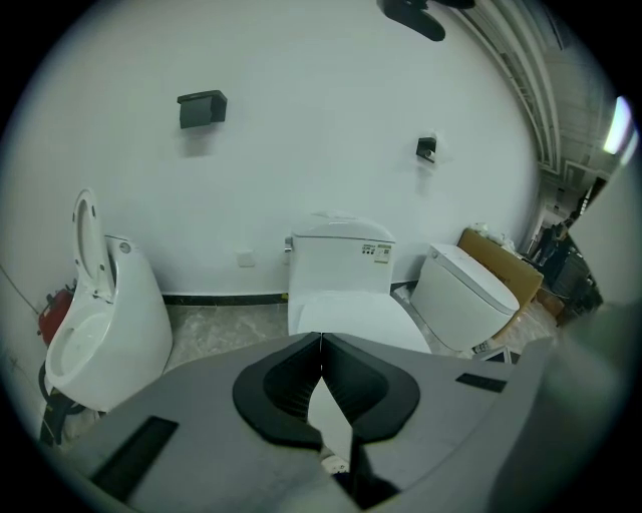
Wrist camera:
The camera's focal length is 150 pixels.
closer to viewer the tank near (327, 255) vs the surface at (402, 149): The tank near (327, 255)
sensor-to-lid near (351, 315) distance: 41.0cm
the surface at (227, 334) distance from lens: 72.9cm
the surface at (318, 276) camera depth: 51.7cm
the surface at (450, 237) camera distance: 110.9cm
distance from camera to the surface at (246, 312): 88.8cm
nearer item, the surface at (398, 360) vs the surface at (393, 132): The surface at (398, 360)
